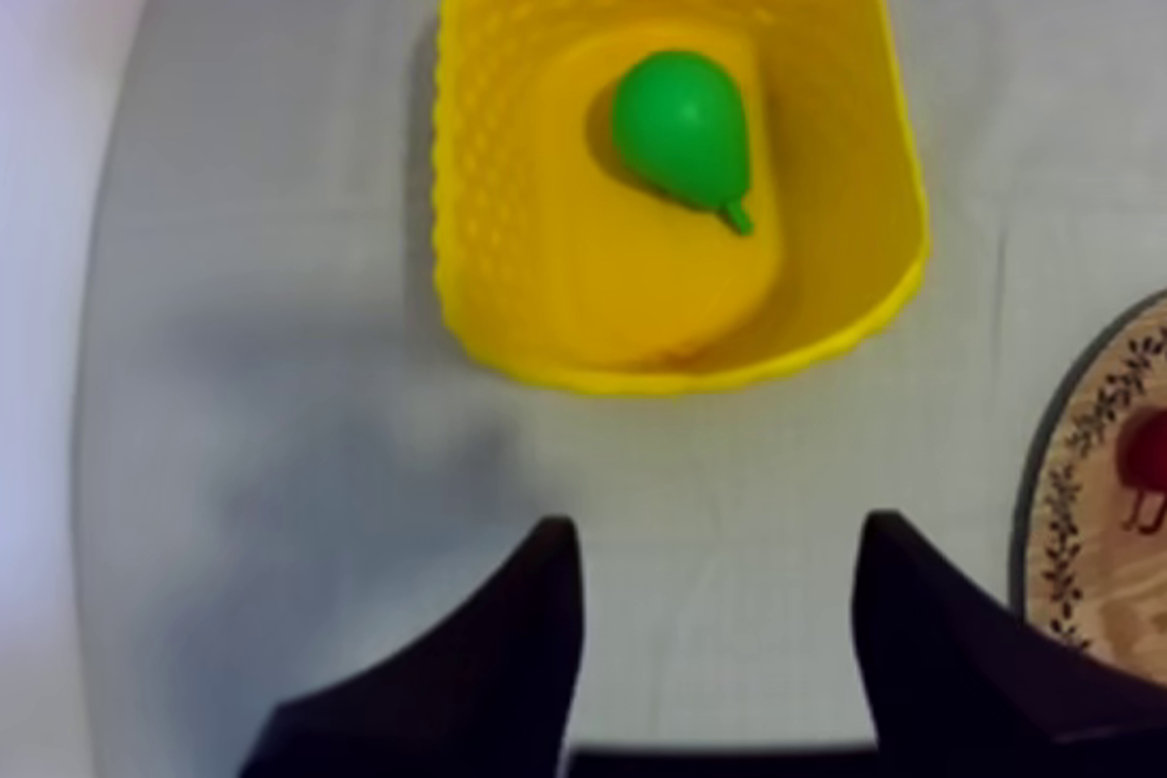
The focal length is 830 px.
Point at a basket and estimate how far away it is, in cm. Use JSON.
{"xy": [898, 185], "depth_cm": 32.8}
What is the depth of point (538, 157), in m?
0.42
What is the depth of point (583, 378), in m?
0.30
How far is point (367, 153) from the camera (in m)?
0.43
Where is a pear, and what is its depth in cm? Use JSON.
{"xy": [684, 125], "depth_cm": 36.8}
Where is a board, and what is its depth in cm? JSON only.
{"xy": [1155, 596], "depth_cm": 41.2}
